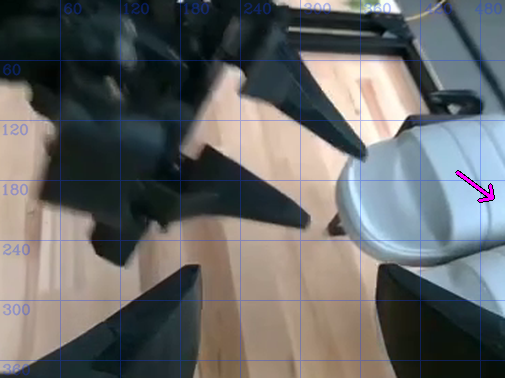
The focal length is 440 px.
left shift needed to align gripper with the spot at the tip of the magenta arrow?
No.
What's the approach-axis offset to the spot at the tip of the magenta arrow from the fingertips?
~16.2cm.
